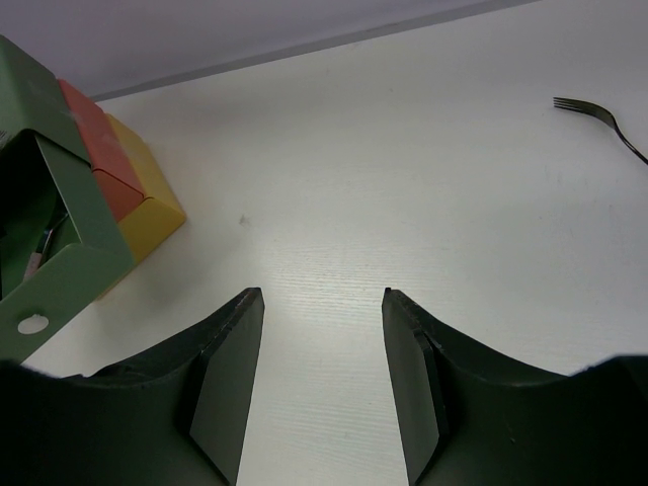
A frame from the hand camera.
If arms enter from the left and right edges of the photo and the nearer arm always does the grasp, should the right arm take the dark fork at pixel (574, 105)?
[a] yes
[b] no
[a] yes
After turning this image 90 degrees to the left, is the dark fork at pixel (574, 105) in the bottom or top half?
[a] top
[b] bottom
[a] top
